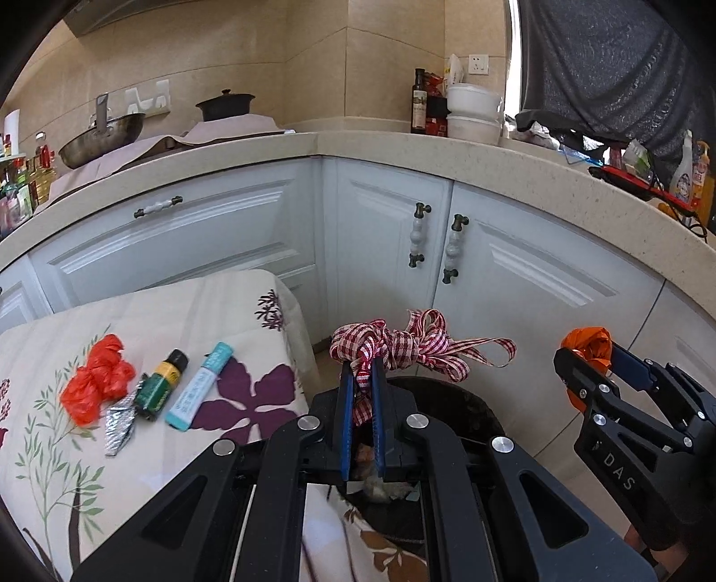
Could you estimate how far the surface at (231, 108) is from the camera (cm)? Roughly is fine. 61cm
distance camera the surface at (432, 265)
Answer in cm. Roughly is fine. 47cm
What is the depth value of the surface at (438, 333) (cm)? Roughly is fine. 14cm
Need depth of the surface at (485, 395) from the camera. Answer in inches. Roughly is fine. 18in
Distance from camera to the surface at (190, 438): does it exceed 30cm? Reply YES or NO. NO
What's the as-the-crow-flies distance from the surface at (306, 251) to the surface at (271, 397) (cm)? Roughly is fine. 61cm
